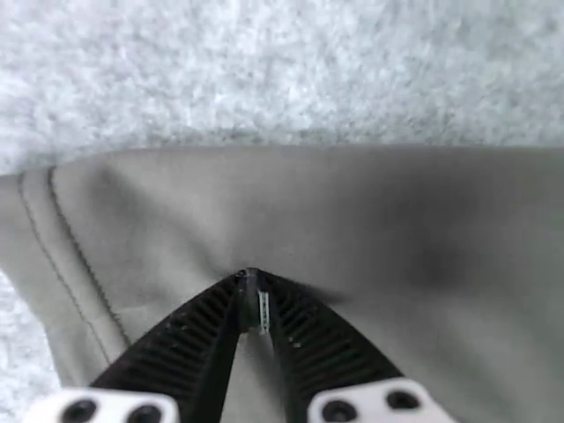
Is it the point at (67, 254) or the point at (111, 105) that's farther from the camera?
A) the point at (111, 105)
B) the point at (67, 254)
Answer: B) the point at (67, 254)
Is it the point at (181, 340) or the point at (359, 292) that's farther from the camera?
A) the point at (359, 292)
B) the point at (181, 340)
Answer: A) the point at (359, 292)
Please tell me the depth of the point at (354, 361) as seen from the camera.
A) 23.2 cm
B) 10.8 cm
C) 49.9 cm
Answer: B) 10.8 cm
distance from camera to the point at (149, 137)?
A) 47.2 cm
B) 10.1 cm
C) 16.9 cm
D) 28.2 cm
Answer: B) 10.1 cm
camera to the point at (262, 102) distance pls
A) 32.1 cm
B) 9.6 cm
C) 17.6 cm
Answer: B) 9.6 cm
